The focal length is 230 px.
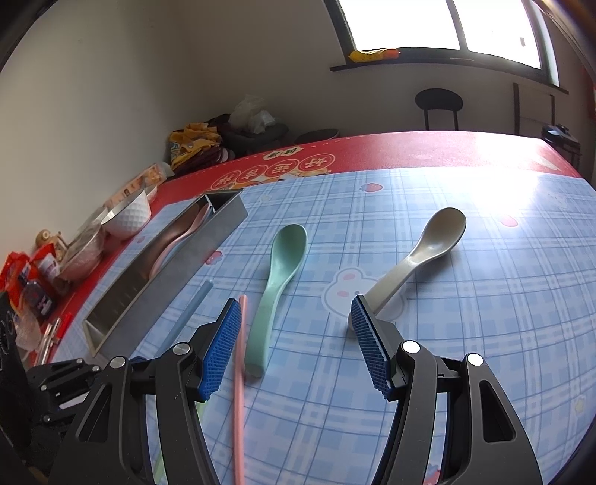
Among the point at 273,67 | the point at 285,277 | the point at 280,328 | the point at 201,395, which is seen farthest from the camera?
the point at 273,67

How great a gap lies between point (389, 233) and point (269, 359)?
159 mm

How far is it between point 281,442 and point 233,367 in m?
0.071

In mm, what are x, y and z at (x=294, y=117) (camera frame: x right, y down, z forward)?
(1, -710, 1116)

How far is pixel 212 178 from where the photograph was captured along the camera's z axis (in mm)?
550

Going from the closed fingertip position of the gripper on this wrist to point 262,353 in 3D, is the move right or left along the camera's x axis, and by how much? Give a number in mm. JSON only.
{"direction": "left", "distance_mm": 22}

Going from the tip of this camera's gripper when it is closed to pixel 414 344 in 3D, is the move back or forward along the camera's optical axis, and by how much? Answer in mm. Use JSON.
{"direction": "back", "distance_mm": 55}

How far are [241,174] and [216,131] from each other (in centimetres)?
65.3

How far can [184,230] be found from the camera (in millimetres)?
326

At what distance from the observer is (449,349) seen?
11.5 cm

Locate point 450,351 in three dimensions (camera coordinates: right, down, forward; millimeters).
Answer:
(103, 68, 113)

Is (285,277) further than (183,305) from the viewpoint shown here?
No

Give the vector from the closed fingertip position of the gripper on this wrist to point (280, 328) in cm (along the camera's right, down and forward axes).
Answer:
(-1.1, 2.6, 4.4)

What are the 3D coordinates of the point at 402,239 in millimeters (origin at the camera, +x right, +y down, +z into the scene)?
(103, -8, 203)

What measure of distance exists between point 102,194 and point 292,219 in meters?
0.852

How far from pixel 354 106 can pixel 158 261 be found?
1137mm

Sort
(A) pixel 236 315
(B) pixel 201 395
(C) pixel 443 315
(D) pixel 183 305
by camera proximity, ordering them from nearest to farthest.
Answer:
(B) pixel 201 395
(A) pixel 236 315
(C) pixel 443 315
(D) pixel 183 305

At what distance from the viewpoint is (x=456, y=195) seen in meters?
0.224

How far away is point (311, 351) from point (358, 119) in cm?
118.4

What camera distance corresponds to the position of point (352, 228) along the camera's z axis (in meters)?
0.237

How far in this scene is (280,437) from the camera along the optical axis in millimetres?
108

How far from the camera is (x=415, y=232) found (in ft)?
0.668

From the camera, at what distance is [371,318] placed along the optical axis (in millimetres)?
95

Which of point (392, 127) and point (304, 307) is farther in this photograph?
point (392, 127)

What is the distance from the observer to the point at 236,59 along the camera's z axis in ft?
3.085

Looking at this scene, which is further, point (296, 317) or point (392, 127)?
point (392, 127)

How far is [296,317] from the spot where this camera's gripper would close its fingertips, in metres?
0.051
